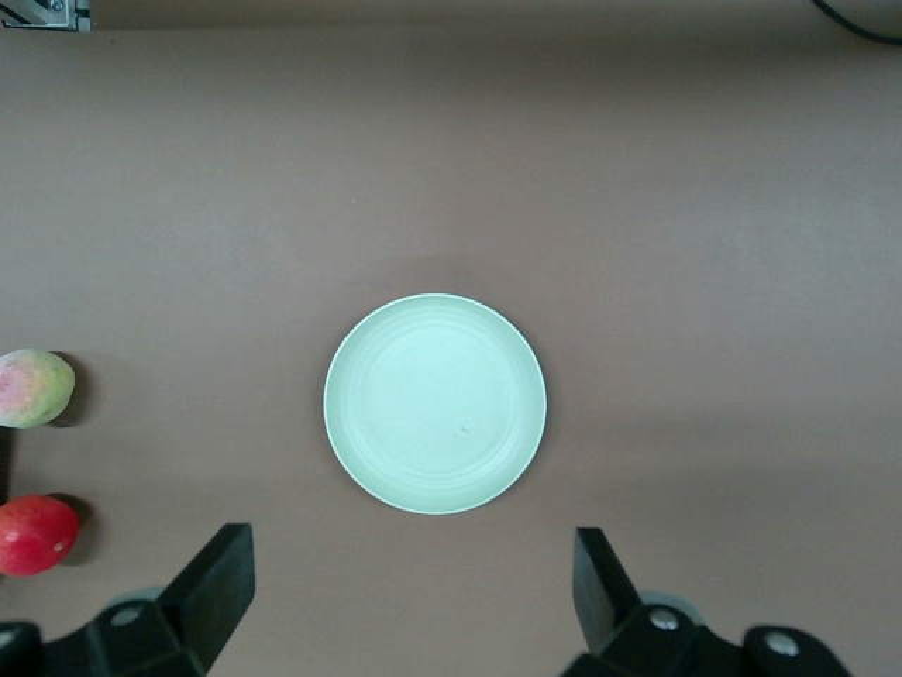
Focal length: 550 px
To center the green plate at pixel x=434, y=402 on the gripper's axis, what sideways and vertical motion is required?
left: 6 millimetres / down: 52 millimetres

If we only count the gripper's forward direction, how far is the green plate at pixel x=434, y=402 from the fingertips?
404 millimetres

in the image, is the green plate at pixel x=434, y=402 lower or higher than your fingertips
higher

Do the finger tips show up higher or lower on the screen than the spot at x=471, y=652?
higher

